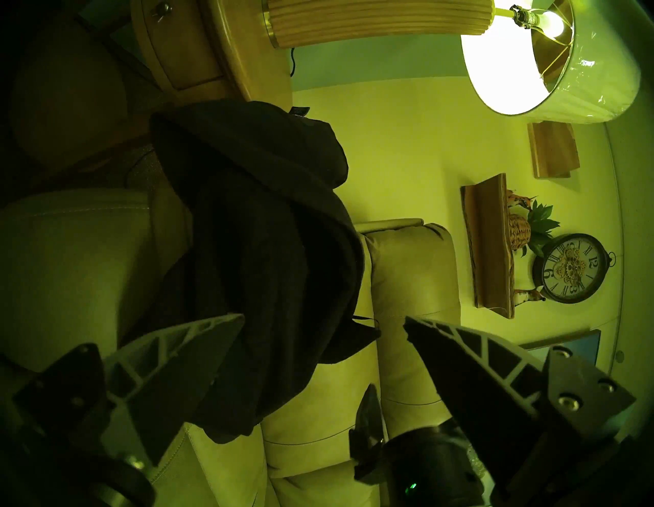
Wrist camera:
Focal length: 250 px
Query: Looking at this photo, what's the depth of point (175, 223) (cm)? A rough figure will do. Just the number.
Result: 19
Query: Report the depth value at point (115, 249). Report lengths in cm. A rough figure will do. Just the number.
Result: 17
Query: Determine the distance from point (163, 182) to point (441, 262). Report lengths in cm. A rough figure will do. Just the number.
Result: 72
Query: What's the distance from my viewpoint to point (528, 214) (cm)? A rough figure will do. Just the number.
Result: 104
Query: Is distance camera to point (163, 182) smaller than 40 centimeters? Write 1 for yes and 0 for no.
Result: 1
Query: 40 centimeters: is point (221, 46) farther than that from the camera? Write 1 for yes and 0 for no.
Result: 0
